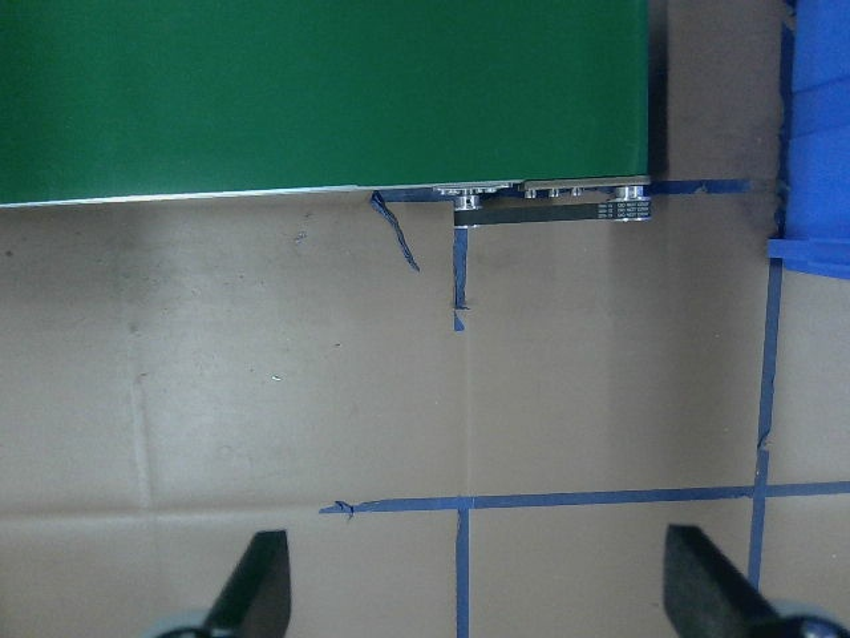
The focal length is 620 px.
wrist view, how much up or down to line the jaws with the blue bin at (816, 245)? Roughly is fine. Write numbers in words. eight centimetres up
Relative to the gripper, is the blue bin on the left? no
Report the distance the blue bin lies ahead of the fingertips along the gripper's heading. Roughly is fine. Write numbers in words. twenty-six centimetres
